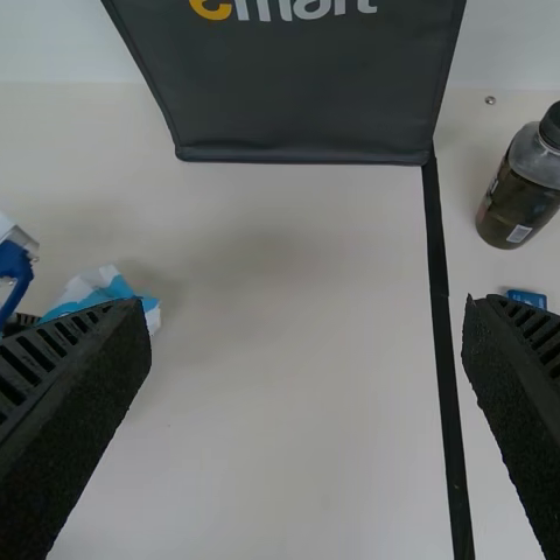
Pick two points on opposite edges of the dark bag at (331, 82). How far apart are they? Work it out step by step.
Real span ≈ 28.9 cm
Opposite edges: (147, 82), (445, 82)
Apparent span = 445 − 147 = 298 px
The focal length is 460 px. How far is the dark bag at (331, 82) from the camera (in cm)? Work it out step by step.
Distance = focal length × real span / apparent span = 460 × 28.9 / 298 = 44.6 cm
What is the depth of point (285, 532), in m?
0.380
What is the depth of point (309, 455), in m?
0.406
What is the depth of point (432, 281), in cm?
48.0
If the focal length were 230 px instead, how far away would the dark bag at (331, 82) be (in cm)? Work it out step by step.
Distance = focal length × real span / apparent span = 230 × 28.9 / 298 = 22.3 cm
